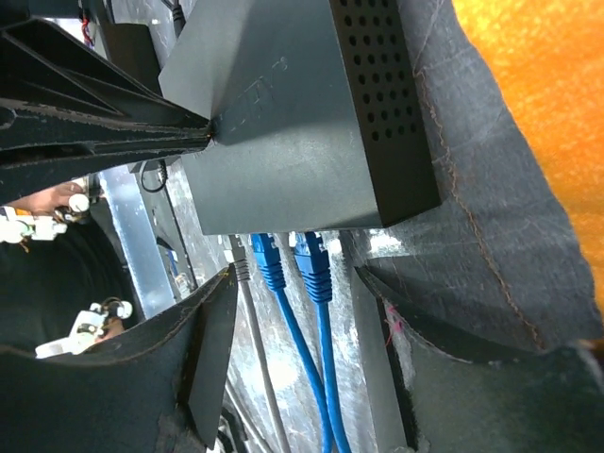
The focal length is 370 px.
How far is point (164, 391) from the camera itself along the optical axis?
67mm

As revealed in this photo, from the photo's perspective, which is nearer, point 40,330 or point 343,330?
point 343,330

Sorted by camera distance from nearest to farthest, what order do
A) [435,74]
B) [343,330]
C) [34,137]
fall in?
1. [435,74]
2. [34,137]
3. [343,330]

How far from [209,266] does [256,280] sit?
100 mm

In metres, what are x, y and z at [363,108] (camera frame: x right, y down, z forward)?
(0.016, -0.031, 0.096)

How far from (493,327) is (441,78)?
0.236 ft

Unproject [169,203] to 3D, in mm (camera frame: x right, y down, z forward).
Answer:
(-137, -25, 387)

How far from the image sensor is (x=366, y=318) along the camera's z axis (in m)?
0.119

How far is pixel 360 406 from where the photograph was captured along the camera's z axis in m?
0.182

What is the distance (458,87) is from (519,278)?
0.053 m

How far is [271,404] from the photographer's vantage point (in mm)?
220

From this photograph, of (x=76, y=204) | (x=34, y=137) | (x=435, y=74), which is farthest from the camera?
(x=76, y=204)

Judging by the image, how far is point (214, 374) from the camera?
4.10 inches

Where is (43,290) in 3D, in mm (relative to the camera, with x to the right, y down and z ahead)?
(-628, 154, 895)

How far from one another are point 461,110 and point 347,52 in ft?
0.110

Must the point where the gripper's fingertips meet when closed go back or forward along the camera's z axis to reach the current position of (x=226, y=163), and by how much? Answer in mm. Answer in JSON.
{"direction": "forward", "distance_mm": 21}

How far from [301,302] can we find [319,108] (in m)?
0.123

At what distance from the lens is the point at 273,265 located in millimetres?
187

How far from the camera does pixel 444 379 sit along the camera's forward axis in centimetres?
5.6

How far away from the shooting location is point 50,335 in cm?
87.9

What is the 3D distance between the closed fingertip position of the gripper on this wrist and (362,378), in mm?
64

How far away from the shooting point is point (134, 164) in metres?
0.306

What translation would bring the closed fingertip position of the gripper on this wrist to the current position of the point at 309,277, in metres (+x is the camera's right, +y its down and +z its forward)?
(0.005, 0.000, 0.002)

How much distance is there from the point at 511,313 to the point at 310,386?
0.502 feet

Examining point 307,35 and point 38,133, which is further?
point 38,133

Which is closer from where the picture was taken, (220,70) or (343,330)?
(220,70)

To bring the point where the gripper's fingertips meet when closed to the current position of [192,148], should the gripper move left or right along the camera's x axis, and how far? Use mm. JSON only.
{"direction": "left", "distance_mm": 48}
